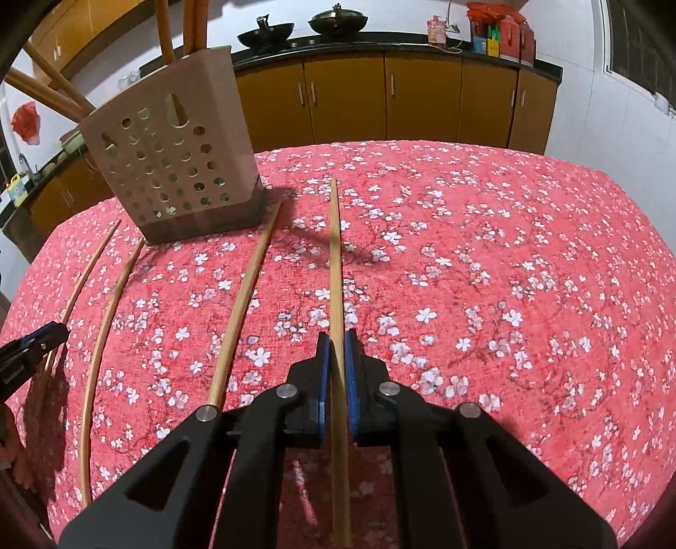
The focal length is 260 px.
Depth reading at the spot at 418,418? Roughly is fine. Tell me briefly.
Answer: Roughly 63 mm.
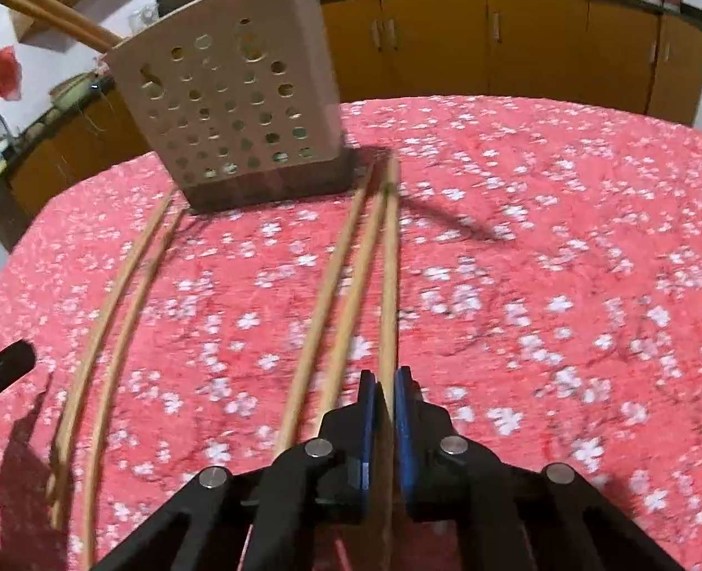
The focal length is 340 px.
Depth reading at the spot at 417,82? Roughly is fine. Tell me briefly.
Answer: Roughly 1130 mm.
